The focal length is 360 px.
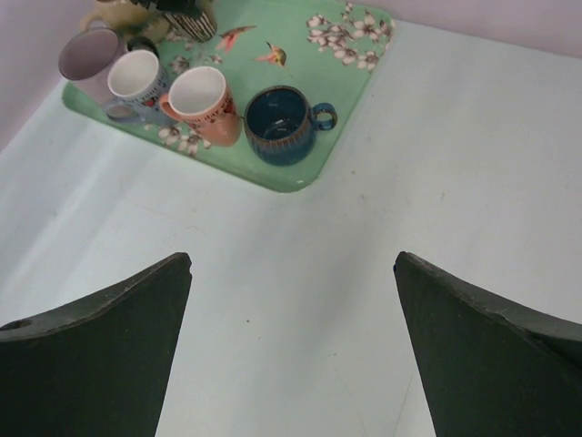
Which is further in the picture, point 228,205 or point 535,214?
point 228,205

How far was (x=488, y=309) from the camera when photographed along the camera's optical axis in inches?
3.37

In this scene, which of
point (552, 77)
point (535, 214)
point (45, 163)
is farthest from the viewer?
point (45, 163)

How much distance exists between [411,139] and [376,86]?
9.3 centimetres

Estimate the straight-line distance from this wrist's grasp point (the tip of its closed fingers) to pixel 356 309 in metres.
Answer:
0.243

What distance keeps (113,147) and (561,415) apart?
565 mm

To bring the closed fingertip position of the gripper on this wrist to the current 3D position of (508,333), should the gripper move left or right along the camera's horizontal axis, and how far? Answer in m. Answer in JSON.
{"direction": "right", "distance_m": 0.044}

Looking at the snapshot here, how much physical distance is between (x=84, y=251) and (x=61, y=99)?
0.281 m

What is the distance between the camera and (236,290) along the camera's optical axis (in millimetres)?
402

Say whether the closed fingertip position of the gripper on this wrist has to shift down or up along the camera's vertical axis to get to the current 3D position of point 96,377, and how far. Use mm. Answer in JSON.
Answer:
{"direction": "down", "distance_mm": 19}

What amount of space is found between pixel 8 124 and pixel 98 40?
248 mm

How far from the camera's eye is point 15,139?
1.831ft

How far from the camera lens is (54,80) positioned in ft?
1.996

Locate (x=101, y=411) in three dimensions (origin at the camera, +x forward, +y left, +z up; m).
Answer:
(0.083, 0.046, -0.045)

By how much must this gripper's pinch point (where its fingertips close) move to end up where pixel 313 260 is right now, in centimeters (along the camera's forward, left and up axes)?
(24.8, -2.2, -2.8)

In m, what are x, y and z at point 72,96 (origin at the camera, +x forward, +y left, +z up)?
(0.560, 0.354, 0.198)

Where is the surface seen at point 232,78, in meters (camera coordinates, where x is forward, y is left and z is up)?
(0.512, 0.091, 0.205)

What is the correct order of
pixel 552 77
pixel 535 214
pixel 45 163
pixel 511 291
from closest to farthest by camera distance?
pixel 511 291
pixel 535 214
pixel 552 77
pixel 45 163

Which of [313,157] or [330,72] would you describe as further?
[330,72]

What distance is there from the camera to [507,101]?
42.3 centimetres

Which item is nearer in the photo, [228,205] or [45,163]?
[228,205]

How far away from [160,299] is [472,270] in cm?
33.4

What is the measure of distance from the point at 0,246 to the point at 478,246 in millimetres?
613

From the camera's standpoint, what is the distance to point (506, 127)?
41.1cm

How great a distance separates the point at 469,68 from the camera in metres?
0.449

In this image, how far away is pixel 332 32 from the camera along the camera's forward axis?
1.672ft

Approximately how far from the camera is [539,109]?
0.412 metres
